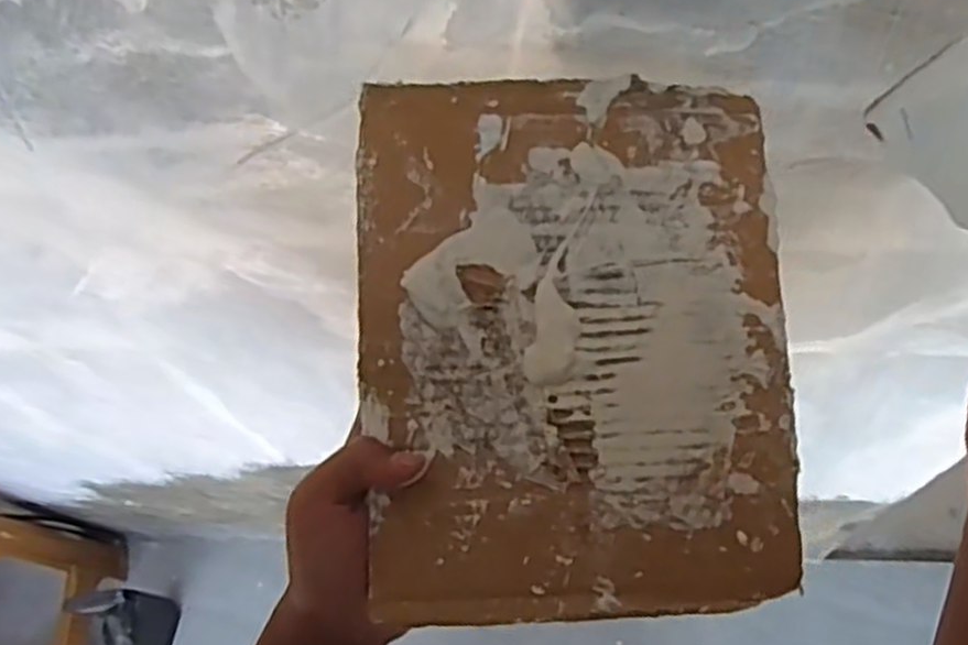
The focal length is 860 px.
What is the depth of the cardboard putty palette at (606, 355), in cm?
38.3
